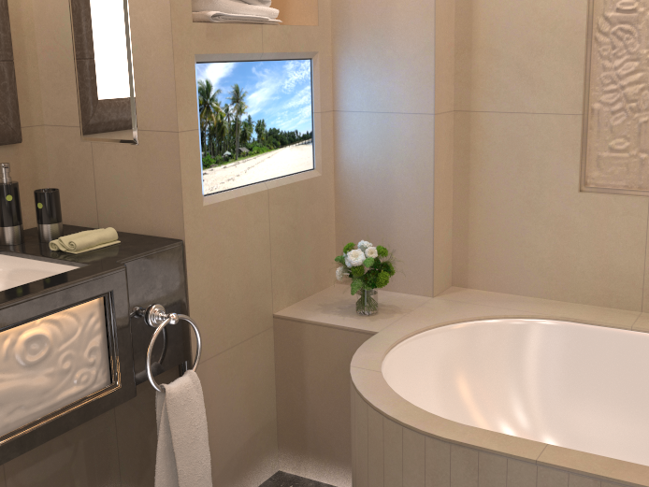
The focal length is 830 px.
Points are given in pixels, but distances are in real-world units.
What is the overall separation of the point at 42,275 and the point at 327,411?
3.15ft

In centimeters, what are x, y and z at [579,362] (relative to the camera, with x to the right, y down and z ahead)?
(76, 36, 245)

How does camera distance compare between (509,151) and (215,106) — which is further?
(509,151)

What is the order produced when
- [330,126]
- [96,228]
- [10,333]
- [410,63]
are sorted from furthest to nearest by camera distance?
[330,126] → [410,63] → [96,228] → [10,333]

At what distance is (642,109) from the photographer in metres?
2.41

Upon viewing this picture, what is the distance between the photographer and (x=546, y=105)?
2.53 metres

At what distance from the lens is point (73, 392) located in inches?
75.1

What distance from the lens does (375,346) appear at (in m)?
2.29

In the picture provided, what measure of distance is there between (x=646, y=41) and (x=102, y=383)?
1.77 meters

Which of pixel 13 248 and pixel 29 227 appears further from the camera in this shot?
pixel 29 227

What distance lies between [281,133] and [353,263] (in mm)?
464

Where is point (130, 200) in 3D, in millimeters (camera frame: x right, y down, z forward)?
(-525, -117, 2286)

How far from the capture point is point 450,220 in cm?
277

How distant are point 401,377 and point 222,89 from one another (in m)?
0.94

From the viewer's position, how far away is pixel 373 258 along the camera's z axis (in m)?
2.48

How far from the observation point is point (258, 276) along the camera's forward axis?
2.51 m

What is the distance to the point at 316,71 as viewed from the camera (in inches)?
105

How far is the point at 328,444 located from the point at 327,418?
9cm

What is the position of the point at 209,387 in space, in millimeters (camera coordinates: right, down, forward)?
(-322, 406, 2368)

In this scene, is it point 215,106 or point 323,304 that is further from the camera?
point 323,304

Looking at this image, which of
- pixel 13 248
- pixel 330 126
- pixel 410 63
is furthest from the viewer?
pixel 330 126

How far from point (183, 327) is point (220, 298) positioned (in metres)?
0.17

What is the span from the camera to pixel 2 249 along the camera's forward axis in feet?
7.05
